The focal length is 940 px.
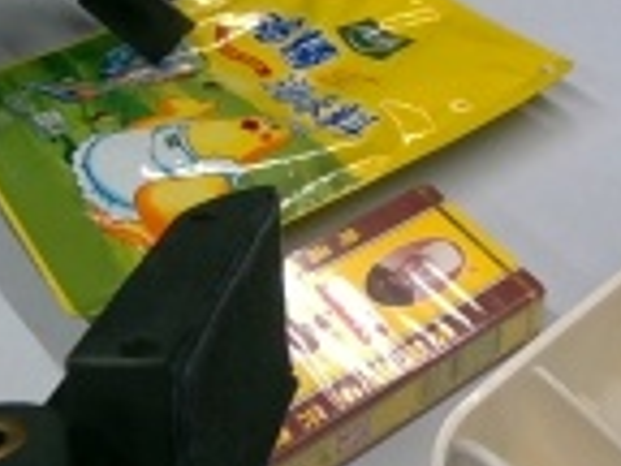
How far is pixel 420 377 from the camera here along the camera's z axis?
0.856ft

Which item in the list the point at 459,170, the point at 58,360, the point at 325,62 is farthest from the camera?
the point at 325,62

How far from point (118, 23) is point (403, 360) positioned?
0.183 m

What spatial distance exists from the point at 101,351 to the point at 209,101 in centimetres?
28.4

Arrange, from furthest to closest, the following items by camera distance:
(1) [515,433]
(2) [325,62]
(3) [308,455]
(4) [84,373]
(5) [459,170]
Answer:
(2) [325,62] → (5) [459,170] → (3) [308,455] → (1) [515,433] → (4) [84,373]

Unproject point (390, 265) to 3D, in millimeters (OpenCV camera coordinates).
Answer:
(25, 10, 285)

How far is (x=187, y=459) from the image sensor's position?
0.239ft

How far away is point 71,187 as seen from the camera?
1.045 ft

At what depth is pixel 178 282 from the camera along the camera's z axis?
0.083m

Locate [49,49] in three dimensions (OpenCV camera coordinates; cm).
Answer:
(-10.8, -7.8, 41.2)

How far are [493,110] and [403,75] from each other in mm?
42

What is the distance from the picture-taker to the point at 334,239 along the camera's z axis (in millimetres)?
295

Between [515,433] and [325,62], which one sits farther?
[325,62]

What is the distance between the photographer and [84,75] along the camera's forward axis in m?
0.361

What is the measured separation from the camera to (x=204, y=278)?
0.083 m

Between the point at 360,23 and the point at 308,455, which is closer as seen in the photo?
the point at 308,455

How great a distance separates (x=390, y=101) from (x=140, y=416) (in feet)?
0.971

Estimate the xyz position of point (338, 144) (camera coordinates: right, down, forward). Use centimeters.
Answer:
(1.1, -3.2, 33.8)

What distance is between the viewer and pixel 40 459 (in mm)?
67

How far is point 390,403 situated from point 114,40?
0.650 feet

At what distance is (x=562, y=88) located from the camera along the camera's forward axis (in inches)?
14.64

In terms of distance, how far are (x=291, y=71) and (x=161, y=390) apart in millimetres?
315

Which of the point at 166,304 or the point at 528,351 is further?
the point at 528,351
